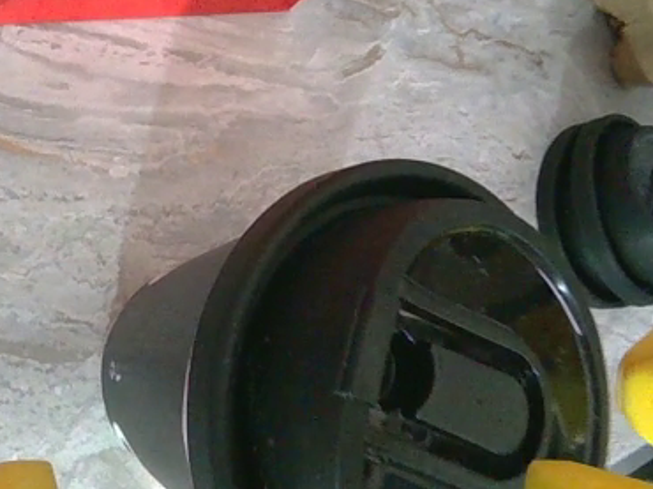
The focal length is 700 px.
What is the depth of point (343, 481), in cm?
9.5
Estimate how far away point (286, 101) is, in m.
0.250
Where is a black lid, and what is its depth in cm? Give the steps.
Pixel: (618, 198)
Edges: (592, 123), (648, 305)
Apparent span = √((648 - 592)² + (305 - 123)²) = 190 px
Physical span ≈ 8.4 cm
Distance = focal length · physical span / apparent span = 700 · 8.4 / 190 = 30.9 cm
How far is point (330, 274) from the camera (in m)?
0.108
